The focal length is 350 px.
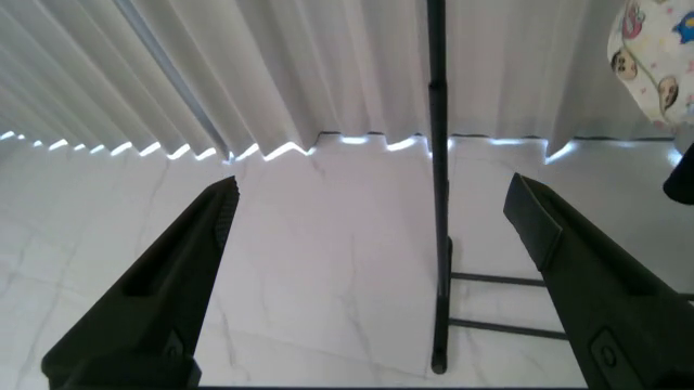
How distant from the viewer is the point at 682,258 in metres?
0.97

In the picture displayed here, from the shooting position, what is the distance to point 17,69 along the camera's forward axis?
5.098 feet

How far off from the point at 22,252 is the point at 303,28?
155.0cm

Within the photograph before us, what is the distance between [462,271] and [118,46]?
4.657 ft

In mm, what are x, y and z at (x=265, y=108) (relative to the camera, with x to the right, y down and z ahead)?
(-319, -353, 1412)

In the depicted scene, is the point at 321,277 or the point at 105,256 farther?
the point at 105,256

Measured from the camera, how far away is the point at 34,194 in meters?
1.78

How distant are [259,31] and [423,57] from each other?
1.764ft

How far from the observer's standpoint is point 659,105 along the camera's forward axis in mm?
545

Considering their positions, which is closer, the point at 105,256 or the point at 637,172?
the point at 637,172

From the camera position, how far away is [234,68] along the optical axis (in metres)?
1.27

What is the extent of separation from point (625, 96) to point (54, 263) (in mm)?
2211

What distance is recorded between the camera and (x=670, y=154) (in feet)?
3.83

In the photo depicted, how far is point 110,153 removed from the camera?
1.85m

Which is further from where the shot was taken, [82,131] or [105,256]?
[82,131]

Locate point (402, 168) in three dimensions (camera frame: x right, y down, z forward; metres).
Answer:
(0.229, -0.111, 1.390)

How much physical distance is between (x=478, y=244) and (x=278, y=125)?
35.91 inches

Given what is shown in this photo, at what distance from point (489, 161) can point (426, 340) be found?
2.314ft

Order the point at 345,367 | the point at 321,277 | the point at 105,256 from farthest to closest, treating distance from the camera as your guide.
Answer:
1. the point at 105,256
2. the point at 321,277
3. the point at 345,367

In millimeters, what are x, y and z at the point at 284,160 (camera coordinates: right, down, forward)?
(-262, -157, 1545)

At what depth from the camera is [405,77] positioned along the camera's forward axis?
1231mm

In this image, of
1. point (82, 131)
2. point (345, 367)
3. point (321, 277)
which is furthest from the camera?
point (82, 131)

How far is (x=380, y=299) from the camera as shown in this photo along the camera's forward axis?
108.4 centimetres
